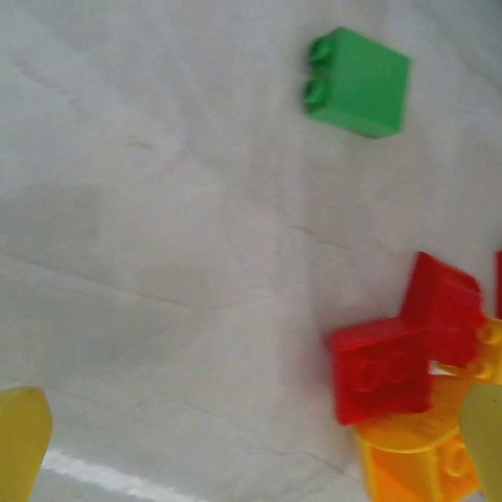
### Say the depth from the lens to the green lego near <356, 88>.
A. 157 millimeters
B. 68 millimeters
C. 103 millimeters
A

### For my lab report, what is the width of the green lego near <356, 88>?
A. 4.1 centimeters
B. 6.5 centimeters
A

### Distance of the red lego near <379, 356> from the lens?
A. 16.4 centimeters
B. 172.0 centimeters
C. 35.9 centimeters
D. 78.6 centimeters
A

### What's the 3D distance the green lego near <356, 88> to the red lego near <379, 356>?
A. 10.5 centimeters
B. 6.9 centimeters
A

